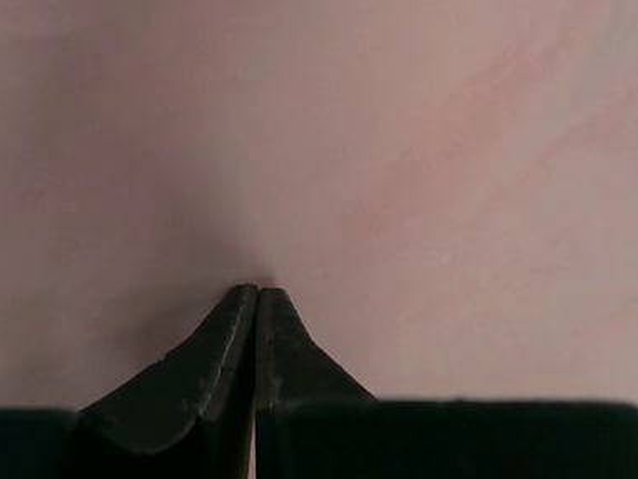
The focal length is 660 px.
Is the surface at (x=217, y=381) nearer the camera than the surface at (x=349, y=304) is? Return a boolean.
true
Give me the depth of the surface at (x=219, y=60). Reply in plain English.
The camera depth at the surface at (x=219, y=60) is 5.0 inches.
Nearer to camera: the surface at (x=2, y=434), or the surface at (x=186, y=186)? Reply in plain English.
Looking at the surface at (x=2, y=434) and the surface at (x=186, y=186), the camera sits closer to the surface at (x=2, y=434).
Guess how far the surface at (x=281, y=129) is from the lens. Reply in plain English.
Measured from the camera, the surface at (x=281, y=129) is 5.4 inches away.
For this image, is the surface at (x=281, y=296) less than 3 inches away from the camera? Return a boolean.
false
